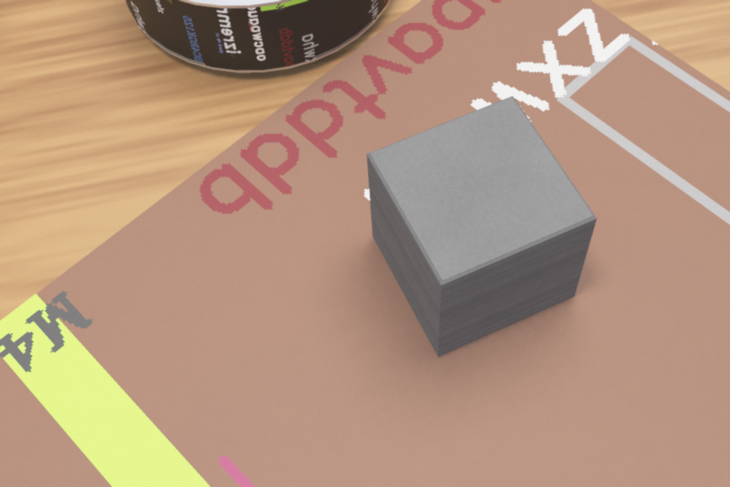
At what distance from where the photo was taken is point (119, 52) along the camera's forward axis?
302 millimetres

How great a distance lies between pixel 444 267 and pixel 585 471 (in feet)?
0.194

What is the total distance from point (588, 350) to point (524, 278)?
30 mm

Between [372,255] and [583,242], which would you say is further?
[372,255]

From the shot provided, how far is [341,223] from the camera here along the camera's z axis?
0.880 ft

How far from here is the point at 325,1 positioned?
0.901 feet

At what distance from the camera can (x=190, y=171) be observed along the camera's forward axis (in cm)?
27.9

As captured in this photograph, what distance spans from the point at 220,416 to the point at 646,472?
9.9 centimetres

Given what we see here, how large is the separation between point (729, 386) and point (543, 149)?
7.2cm

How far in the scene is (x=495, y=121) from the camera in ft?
0.774

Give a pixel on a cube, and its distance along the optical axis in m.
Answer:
[477, 224], 0.222 m

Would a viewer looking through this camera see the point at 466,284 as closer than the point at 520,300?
Yes

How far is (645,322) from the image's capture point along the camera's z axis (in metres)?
0.250

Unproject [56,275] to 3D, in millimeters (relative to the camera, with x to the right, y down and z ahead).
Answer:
(-80, 8, 264)

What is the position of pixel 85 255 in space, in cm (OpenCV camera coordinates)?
(-7.3, 0.3, 26.7)

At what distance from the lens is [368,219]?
26.9 cm

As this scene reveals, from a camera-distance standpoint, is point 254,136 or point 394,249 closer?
point 394,249

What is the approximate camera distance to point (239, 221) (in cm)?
27.0
